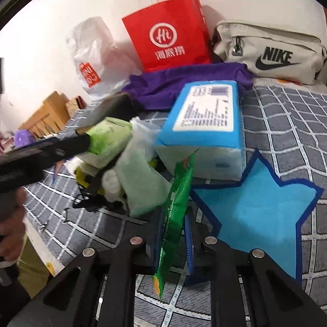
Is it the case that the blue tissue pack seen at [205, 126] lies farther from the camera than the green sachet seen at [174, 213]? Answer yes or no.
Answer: yes
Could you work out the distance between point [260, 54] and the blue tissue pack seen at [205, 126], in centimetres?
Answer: Roughly 35.0 cm.
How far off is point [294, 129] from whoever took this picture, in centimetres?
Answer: 16.2 cm or so.
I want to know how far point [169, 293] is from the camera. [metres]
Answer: Close to 0.106 m.
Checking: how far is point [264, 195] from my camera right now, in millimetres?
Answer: About 135 mm.
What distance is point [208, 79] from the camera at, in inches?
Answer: The depth is 14.5 in.
